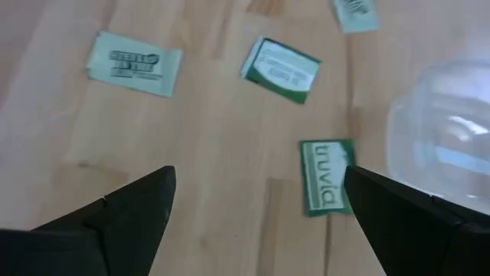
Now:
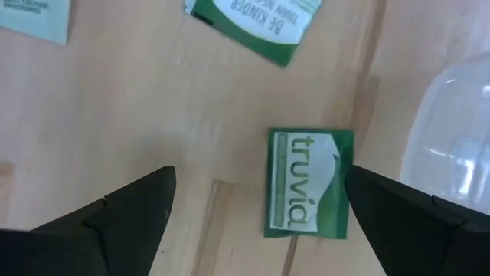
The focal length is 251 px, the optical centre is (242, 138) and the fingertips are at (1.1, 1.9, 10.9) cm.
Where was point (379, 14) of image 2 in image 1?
[351, 72]
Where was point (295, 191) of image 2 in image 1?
[324, 181]
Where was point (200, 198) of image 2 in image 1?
[260, 191]
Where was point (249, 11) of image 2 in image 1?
[279, 75]
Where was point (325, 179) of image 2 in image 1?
[341, 170]
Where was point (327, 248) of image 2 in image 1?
[353, 223]
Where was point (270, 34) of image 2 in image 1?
[292, 86]
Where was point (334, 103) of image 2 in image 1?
[336, 123]
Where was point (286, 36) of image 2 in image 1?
[302, 87]
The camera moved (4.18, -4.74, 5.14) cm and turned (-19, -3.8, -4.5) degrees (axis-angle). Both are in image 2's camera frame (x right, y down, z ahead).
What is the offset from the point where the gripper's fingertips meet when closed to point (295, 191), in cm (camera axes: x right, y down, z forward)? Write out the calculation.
Same point in image 1: (324, 181)
Lens distortion: small
Corrected for the turn = (324, 181) rotated by (19, 3.8, 4.5) degrees = (342, 104)
Disparity in y = 104 - 191 = -87 px
Pixels from centre = 104 - 138 = -34 px
Depth = (focal length * move down - pixels from centre * move ahead) / disparity = (251 * (-4.74) - (-34) * 5.14) / (-87) = (-1189.74 - (-174.76)) / (-87) = -1014.98 / (-87) = 11.7 cm
Right of the camera = (x - centre x) * depth / focal length = (295 - 242) * 11.7 / 251 = 2.5 cm
Down from the camera = (y - centre y) * depth / focal length = (191 - 138) * 11.7 / 251 = 2.5 cm
Offset = (right, down, depth) - fingertips = (2.5, 2.5, 11.7) - (1.1, 1.9, 10.9) = (1.4, 0.6, 0.8) cm
If I closed now, would that point be between the fingertips? maybe
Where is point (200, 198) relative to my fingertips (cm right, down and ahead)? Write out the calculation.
Same point in image 1: (260, 191)
Lens distortion: small
Corrected for the turn = (260, 191) rotated by (19, 3.8, 4.5) degrees = (276, 109)
Disparity in y = 109 - 198 = -89 px
Pixels from centre = 109 - 138 = -29 px
Depth = (focal length * move down - pixels from centre * move ahead) / disparity = (251 * (-4.74) - (-29) * 5.14) / (-89) = (-1189.74 - (-149.06)) / (-89) = -1040.68 / (-89) = 11.7 cm
Right of the camera = (x - centre x) * depth / focal length = (200 - 242) * 11.7 / 251 = -2.0 cm
Down from the camera = (y - centre y) * depth / focal length = (198 - 138) * 11.7 / 251 = 2.8 cm
Offset = (right, down, depth) - fingertips = (-2.0, 2.8, 11.7) - (1.1, 1.9, 10.9) = (-3.1, 0.9, 0.8) cm
If I closed now, would that point be between the fingertips? maybe
